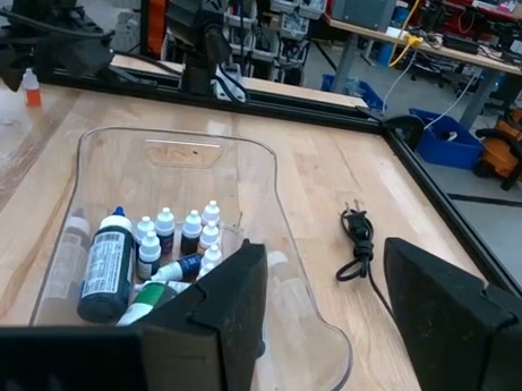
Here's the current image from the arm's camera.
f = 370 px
The remaining forward travel before the fingers are even with the white cap near (211, 215) is 22.6 centimeters.
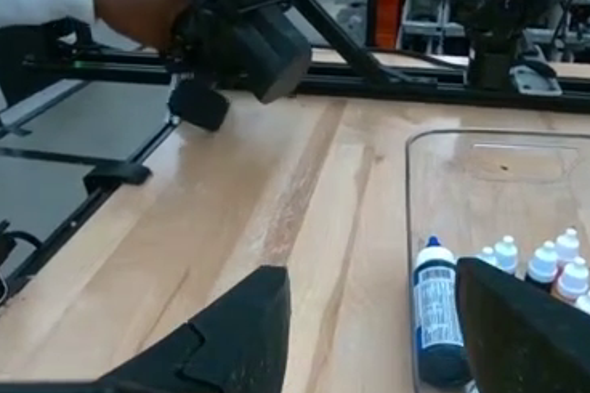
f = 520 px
The remaining forward travel before the fingers are even with the dark food coloring bottle near (444, 371) is 13.5 centimeters.
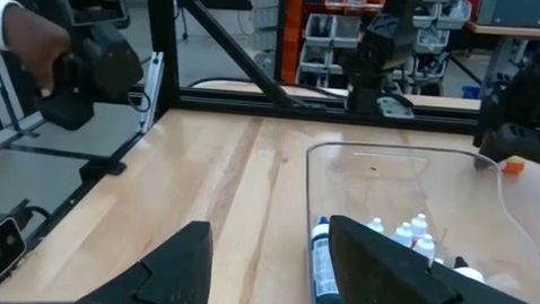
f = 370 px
The remaining forward travel before the fingers are even with the white cap near (419, 225) is 20.3 centimeters.
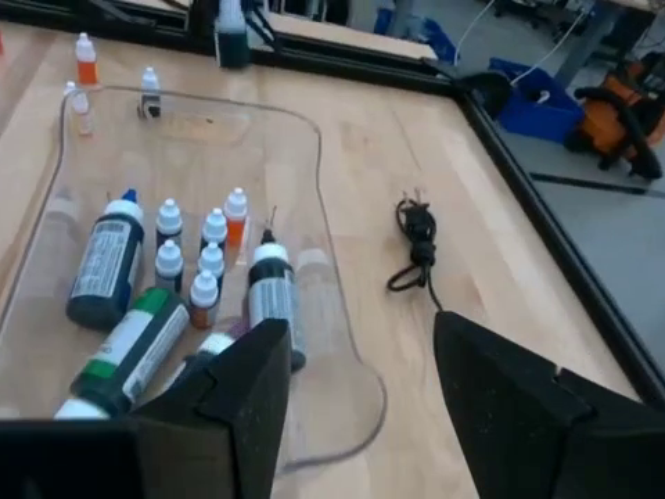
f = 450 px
The remaining forward travel before the fingers are even with the dark food coloring bottle near (99, 302) is 14.4 centimeters.
